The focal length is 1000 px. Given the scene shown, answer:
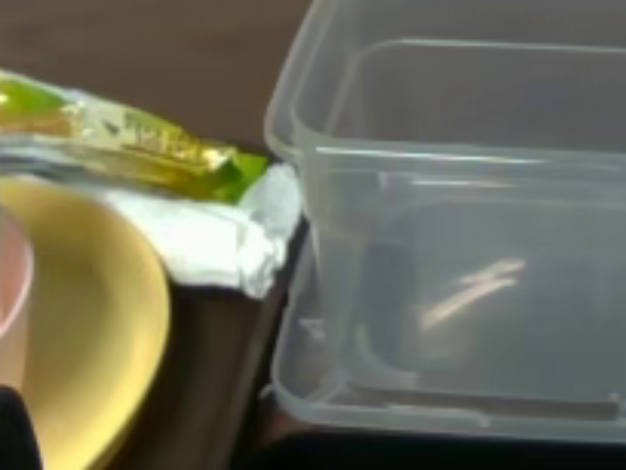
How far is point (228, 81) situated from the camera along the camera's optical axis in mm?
500

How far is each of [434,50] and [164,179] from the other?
11.4 cm

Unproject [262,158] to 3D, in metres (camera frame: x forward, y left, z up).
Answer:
(0.442, 0.020, 0.034)

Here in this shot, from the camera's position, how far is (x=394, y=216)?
0.922 ft

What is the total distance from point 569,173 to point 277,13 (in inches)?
12.92

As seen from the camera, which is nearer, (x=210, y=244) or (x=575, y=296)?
(x=575, y=296)

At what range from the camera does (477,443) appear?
28.2 cm

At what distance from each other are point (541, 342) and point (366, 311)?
0.177 ft

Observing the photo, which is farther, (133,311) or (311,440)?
(133,311)

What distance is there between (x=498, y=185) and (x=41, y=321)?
0.16 meters

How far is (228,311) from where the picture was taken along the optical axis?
363mm

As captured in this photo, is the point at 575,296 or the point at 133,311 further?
the point at 133,311

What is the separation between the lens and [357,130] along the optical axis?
0.36 metres

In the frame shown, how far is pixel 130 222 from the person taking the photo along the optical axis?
0.37 m

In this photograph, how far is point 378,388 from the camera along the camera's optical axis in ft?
1.04

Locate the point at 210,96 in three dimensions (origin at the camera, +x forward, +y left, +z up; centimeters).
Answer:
(49.0, 4.7, 6.7)

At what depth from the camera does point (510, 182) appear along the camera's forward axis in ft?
0.87

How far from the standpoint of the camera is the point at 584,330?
295mm

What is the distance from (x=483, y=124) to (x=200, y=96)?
0.17 meters

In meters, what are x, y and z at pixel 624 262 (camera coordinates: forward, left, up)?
(0.278, -0.089, -0.009)

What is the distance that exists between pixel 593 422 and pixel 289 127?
124 millimetres
